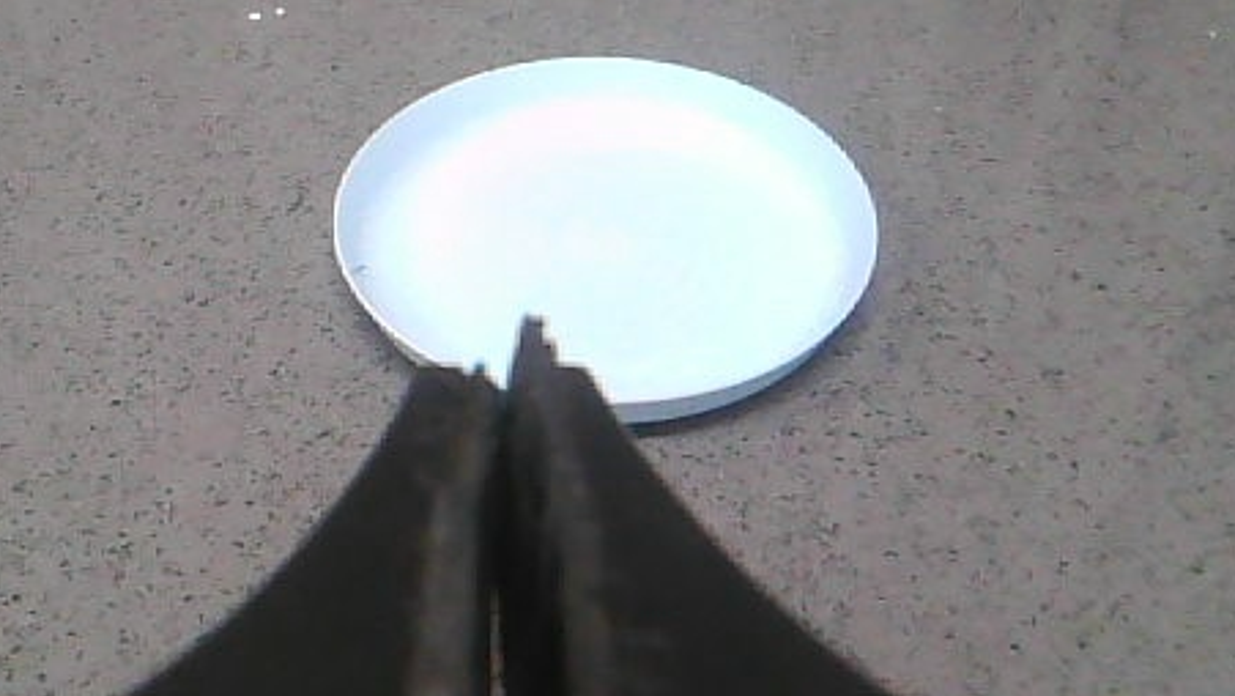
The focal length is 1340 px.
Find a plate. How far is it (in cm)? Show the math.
Location: (655, 209)
Endpoints: (356, 156), (856, 301)
Size in pixels = sqrt((856 - 356)^2 + (301 - 156)^2) = 521 px
Actual size ≈ 18.0 cm
Depth = focal length * actual size / size in pixels = 1340 * 18.0 / 521 = 46.3 cm
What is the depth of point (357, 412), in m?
0.41
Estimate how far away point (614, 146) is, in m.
0.52
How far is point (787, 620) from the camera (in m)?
0.08
